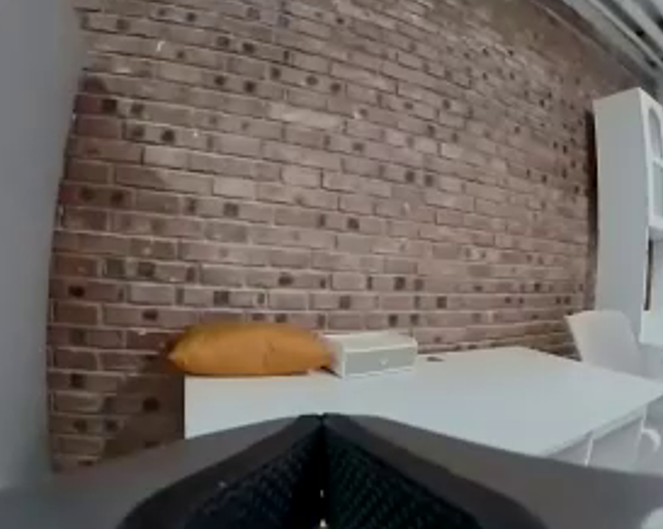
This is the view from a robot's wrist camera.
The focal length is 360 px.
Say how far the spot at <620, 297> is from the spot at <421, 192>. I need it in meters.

Approx. 1.17 meters

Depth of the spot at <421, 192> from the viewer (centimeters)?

Approx. 120 centimeters

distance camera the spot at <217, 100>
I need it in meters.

Approx. 0.91 meters

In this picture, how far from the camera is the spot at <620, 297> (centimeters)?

Approx. 148 centimeters

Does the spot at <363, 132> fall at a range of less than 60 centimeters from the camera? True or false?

False

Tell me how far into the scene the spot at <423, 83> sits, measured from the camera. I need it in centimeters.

Approx. 120 centimeters

